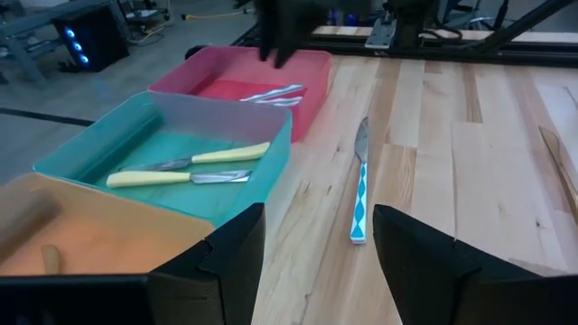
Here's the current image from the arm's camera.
Is the distance from the camera to the surface at <26, 168> smaller than the distance from the camera to the surface at <229, 17>?
yes
is the surface at <396, 165> behind the surface at <12, 88> depth-wise
no
What depth would a depth sensor at the camera report for the surface at <509, 195>?
The photo places the surface at <509, 195> at a depth of 0.319 metres.
What's the depth of the surface at <195, 195> in this frame?
The surface at <195, 195> appears at a camera distance of 0.360 metres.
